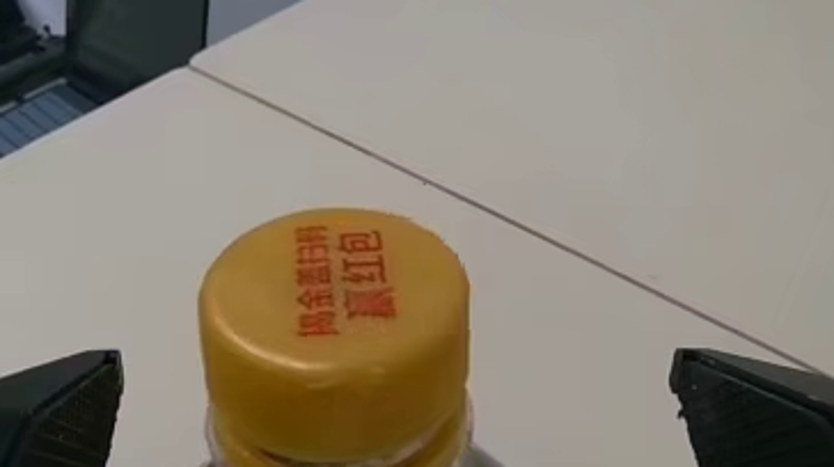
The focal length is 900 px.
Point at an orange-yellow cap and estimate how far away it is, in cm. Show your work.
Location: (333, 310)
Edges: (205, 362), (466, 362)
Size in pixels = 466 - 205 = 261 px
Real size ≈ 2.6 cm
Distance = focal length × real size / size in pixels = 900 × 2.6 / 261 = 9.0 cm
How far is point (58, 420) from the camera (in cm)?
8.1
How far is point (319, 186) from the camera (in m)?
0.459
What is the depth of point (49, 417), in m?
0.079
